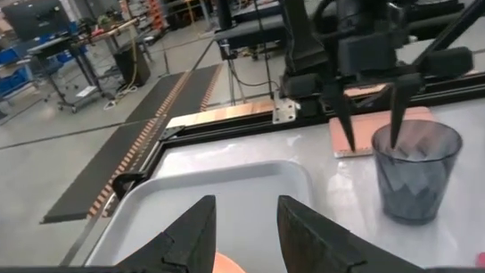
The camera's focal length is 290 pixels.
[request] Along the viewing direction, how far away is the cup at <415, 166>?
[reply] 33.0 cm
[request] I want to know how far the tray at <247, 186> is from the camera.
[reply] 55.2 cm
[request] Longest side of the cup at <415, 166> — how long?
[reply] 13.8 cm
